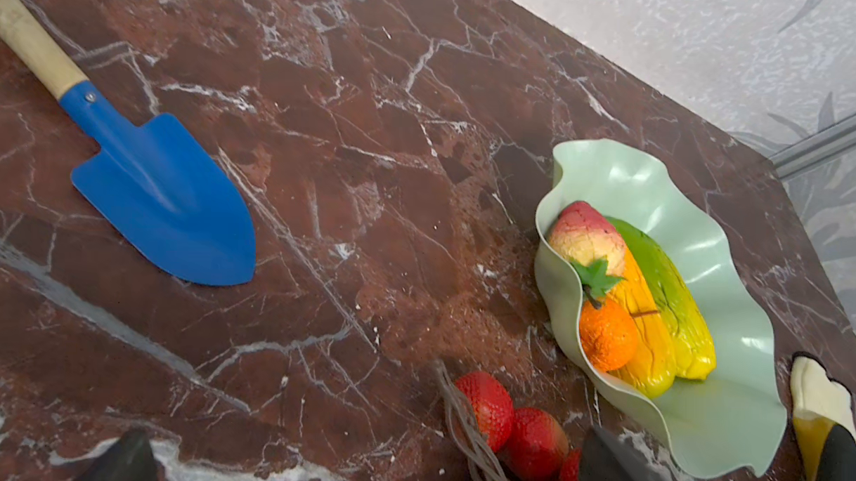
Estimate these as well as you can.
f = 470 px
Would the gripper have to move left or right to meet the strawberry?
right
Which way is the blue trowel from the fingertips, left or right, and how far?
left: 0.101 m
I need to center on the round orange. Shift left or right?
right
